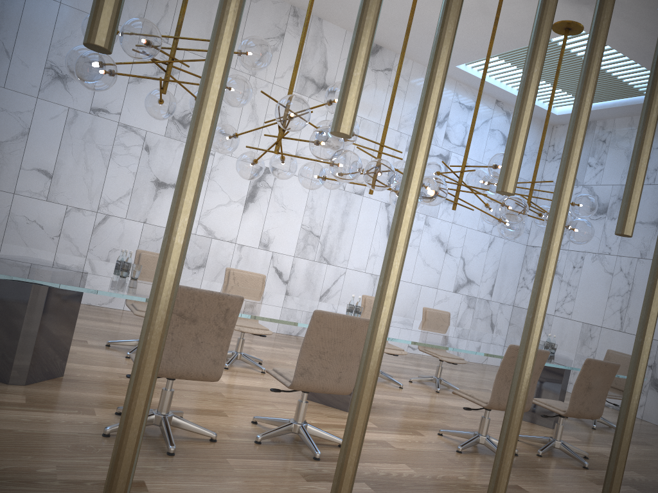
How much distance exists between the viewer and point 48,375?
4.21 metres

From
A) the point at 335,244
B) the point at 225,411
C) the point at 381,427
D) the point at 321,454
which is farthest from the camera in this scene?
the point at 335,244

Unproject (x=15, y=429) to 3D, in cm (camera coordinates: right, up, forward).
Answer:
(-178, -104, 323)

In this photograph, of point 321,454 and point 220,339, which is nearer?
point 220,339

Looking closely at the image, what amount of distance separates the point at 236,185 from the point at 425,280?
393 centimetres

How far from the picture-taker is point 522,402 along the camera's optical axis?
0.73m

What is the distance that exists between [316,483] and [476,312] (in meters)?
8.14

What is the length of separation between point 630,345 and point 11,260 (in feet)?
29.4

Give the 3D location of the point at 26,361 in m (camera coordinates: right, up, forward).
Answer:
(-2.10, -0.80, 3.97)

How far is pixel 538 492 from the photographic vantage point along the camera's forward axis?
423cm

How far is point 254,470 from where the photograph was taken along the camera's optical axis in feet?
11.2

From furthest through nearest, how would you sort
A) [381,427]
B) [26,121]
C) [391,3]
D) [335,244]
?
1. [335,244]
2. [391,3]
3. [26,121]
4. [381,427]

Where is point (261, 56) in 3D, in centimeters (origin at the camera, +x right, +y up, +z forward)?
(-54, 153, 458)

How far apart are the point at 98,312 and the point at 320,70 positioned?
16.1 ft

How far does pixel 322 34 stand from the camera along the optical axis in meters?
8.99

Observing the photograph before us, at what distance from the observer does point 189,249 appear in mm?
8301

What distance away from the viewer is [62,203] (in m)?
7.46

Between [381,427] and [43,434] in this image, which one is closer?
[43,434]

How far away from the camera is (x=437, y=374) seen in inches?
297

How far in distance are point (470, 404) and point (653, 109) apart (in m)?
6.61

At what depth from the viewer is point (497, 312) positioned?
11.3m

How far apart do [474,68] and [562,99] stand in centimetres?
181
